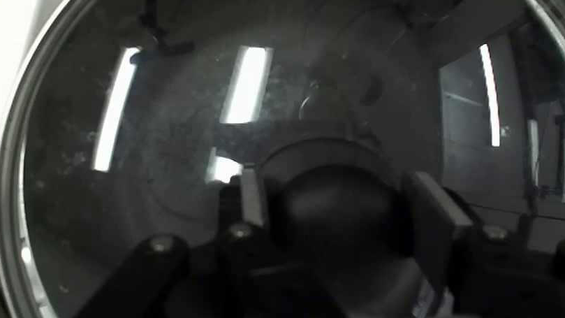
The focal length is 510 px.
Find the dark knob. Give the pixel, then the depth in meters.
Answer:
[338, 212], 0.157 meters

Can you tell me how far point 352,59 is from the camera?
0.700 ft

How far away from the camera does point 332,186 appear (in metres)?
0.160

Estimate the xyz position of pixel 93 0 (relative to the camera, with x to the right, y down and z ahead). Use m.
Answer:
(-0.074, -0.063, 0.195)

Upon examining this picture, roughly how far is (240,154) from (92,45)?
0.245ft

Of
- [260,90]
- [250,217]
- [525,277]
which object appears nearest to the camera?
[525,277]

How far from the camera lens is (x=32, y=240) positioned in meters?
0.201

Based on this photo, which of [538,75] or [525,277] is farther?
[538,75]

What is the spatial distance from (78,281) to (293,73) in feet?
0.403

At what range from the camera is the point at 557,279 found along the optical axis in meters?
0.126

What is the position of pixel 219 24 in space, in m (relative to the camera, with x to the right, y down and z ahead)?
(-0.026, -0.056, 0.210)

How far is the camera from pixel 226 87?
20.8 cm

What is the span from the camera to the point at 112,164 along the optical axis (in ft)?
0.682

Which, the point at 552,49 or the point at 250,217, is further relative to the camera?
the point at 552,49

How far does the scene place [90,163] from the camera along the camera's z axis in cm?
20.7

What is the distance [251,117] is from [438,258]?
0.093m

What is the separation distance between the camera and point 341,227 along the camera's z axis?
0.156 m

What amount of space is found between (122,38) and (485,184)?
0.527 ft
